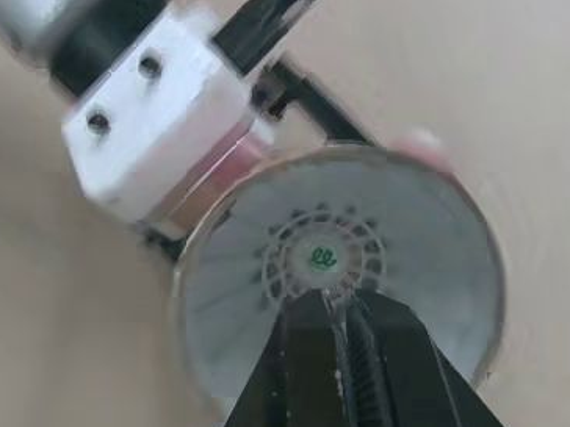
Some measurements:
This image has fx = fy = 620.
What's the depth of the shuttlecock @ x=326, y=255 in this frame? about 5.1 inches
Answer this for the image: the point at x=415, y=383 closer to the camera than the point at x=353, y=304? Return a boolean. true
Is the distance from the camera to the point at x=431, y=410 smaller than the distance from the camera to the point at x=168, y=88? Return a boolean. true
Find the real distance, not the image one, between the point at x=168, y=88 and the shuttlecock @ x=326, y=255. about 2.1 inches
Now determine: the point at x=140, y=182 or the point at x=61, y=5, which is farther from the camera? the point at x=61, y=5
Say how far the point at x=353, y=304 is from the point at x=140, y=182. about 2.5 inches
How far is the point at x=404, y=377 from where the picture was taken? about 2.7 inches
